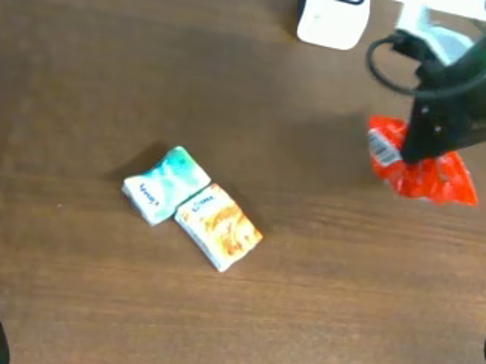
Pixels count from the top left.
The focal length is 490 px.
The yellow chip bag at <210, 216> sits 0.484 metres from the camera.
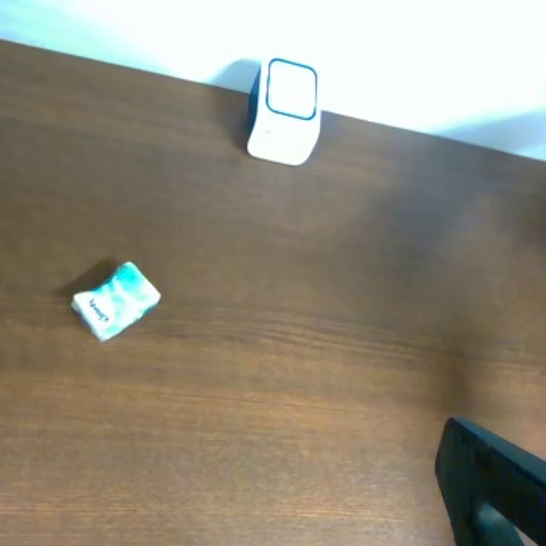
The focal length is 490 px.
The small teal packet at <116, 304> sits 0.485 metres from the camera.
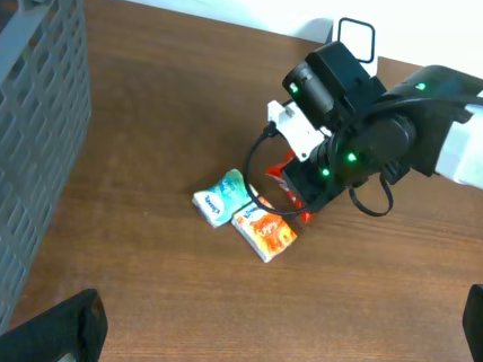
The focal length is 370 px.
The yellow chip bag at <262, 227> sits 0.483 metres from the camera.
